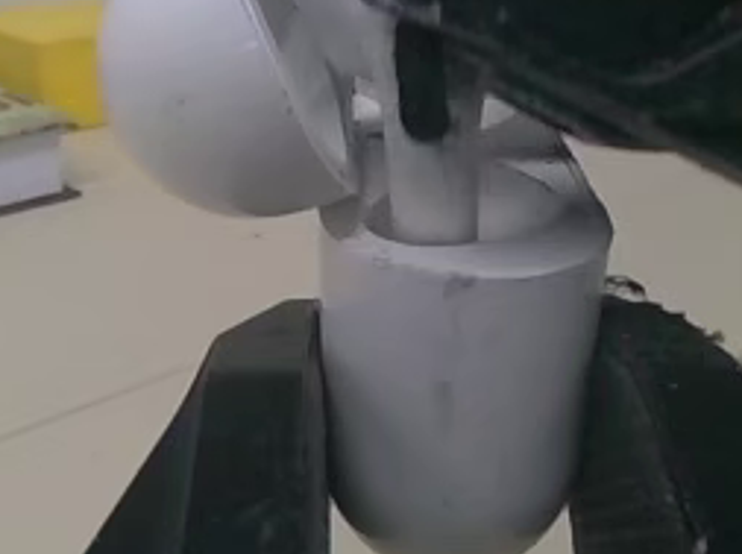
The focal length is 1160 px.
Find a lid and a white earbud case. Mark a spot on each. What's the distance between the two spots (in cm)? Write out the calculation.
Lid: pixel (206, 68), depth ≈ 7.1 cm
White earbud case: pixel (456, 385), depth ≈ 7.7 cm
Gap in the image plane ≈ 2.6 cm
Depth gap = 7.7 - 7.1 = 0.6 cm
Distance = √(gap in the image plane² + depth gap²) = √(2.6² + 0.6²) = 2.7 cm
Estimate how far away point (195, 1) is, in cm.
7.1
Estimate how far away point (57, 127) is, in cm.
50.6
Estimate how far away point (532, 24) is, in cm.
6.2
